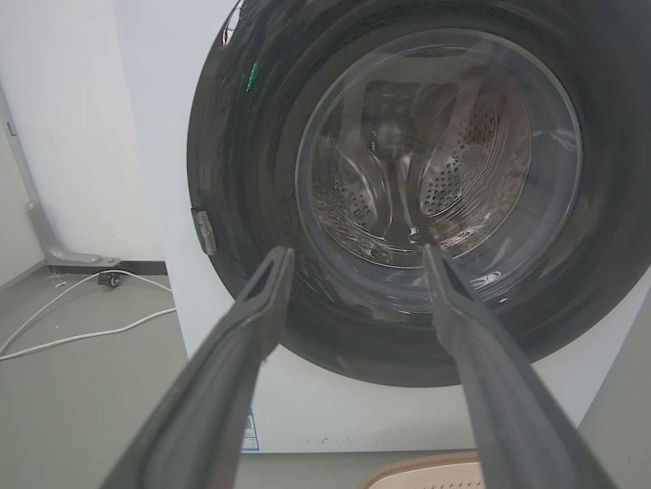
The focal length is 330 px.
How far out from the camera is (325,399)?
503mm

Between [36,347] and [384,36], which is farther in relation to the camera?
[36,347]

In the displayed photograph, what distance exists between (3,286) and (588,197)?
1356 mm

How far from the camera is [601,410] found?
0.61 meters

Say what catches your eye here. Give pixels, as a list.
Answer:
- white cable (79, 338)

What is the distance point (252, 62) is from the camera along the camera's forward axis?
0.28 meters

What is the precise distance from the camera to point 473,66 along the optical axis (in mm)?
305

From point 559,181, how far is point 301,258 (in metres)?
0.31

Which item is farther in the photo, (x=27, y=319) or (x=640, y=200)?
(x=27, y=319)

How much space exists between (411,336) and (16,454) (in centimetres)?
73.8

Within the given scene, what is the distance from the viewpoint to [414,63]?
30.8 cm

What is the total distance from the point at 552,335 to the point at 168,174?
472mm

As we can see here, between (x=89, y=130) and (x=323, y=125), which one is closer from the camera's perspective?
(x=323, y=125)

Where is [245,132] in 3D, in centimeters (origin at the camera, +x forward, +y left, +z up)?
(31.3, 7.3, 10.3)

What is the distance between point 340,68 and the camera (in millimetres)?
302

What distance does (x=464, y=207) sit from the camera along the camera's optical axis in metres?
0.41

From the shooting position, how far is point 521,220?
15.51 inches

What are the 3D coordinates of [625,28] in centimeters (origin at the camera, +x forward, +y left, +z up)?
(23.4, -25.0, 18.2)
